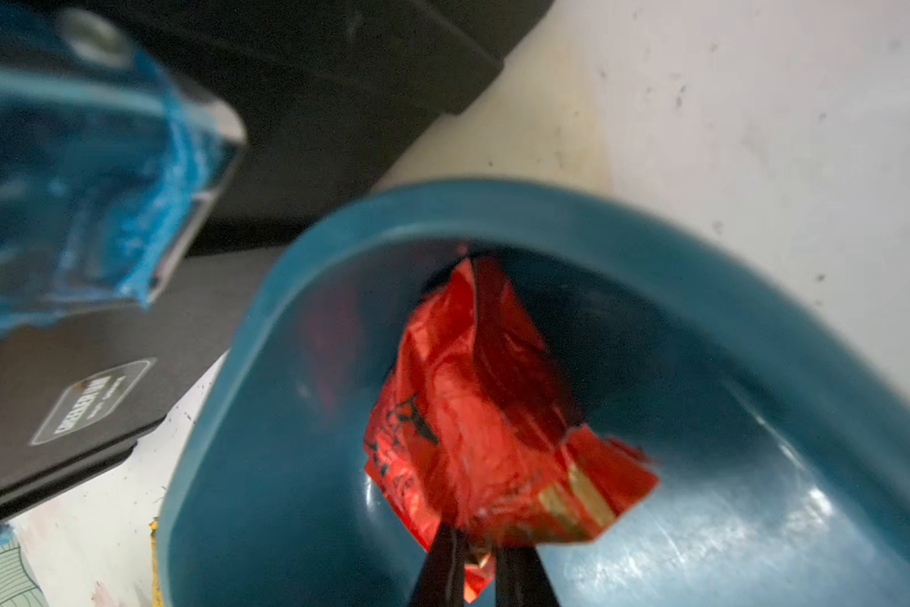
The distance from the camera to the red sachet seen at (x=487, y=455) is 7.5 cm.
To be in line with the red sachet seen at (x=487, y=455), the fingertips should slide 0.2 cm to the right.
In the gripper frame, the red sachet seen at (x=487, y=455)'s up/down displacement from the approach line is 3.1 cm up.
